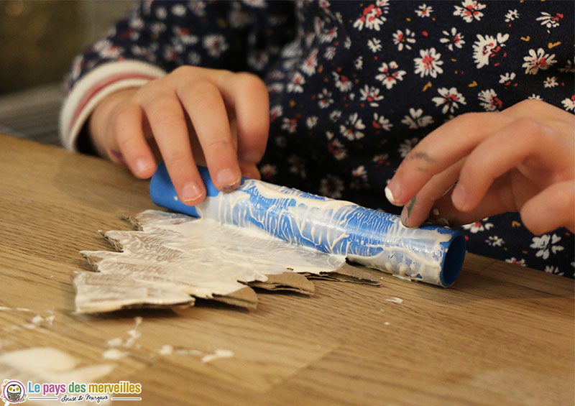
Please tell me how long the blue rolling pin is. I need it in millimetres. Estimated 145 mm.
Tell me how far into the scene the blue rolling pin sits, measured from the camera. I need it in millimetres. I'd estimate 376 mm.
